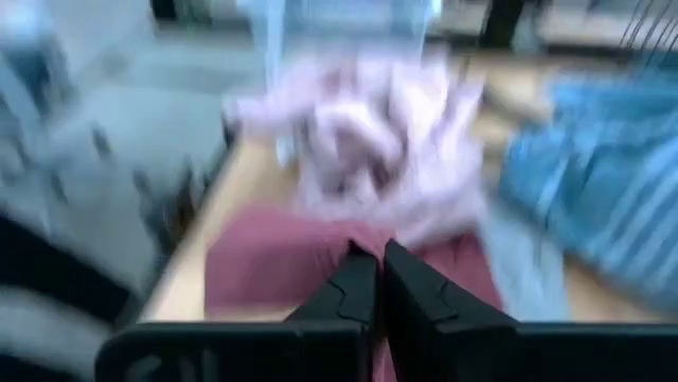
How much farther off is the surface at (470, 75) than the surface at (358, 51)?
9.9 centimetres
Out of the surface at (432, 103) and the surface at (341, 285), which is closer in?
the surface at (341, 285)
Report the depth value at the surface at (367, 186).
29.2 centimetres
Let me know the depth of the surface at (424, 103).
31.3 centimetres
What distance separates the surface at (624, 224) from the camera?
30.0 centimetres
